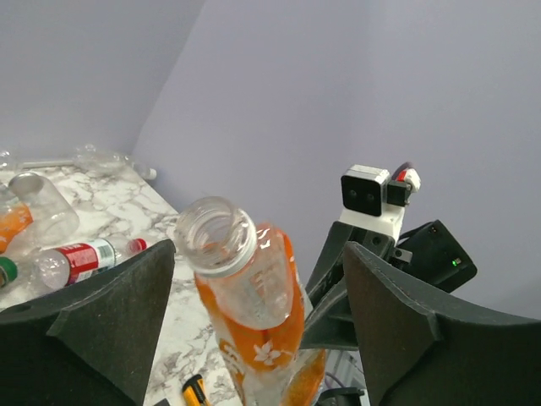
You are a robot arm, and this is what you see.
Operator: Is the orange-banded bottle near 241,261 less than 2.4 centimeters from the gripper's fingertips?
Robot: Yep
